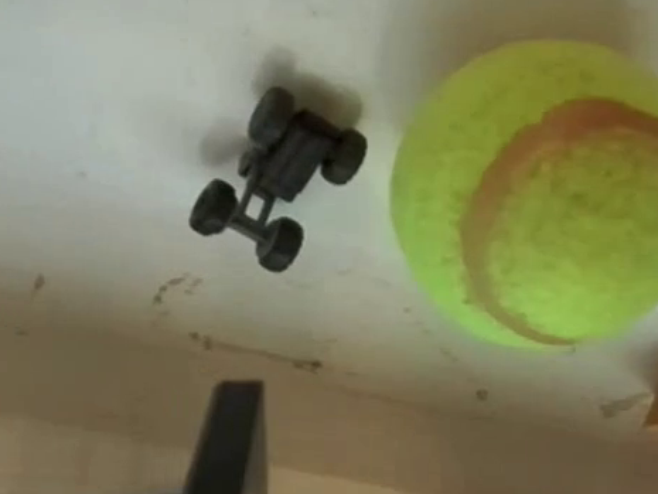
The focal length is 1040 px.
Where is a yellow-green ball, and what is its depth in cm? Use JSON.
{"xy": [551, 173], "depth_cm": 18.4}
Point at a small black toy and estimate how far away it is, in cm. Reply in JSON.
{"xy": [299, 147], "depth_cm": 22.7}
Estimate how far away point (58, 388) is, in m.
0.29
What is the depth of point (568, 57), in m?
0.20
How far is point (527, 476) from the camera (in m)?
0.32
